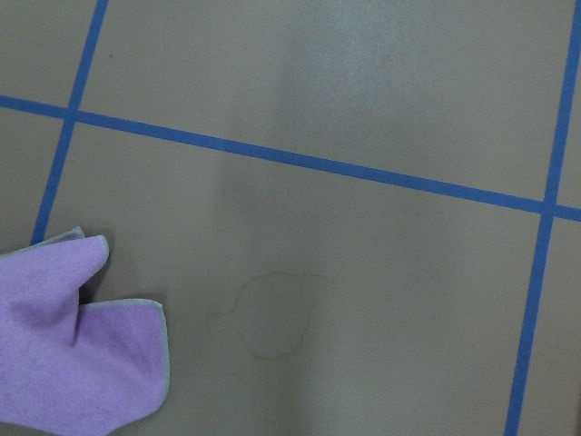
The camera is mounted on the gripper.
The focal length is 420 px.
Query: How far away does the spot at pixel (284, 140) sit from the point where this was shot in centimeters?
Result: 34.8 cm
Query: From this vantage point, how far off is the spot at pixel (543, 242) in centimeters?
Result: 33.3 cm
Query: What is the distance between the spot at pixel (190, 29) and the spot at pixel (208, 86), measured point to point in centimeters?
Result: 5.3 cm
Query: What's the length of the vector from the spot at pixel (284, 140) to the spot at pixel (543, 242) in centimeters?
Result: 22.3 cm
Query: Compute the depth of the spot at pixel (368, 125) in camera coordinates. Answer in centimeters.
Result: 34.7 cm
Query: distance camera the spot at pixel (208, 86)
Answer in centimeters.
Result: 35.4 cm
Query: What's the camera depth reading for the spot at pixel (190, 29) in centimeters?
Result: 35.9 cm
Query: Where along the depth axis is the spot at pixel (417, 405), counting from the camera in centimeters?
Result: 32.6 cm
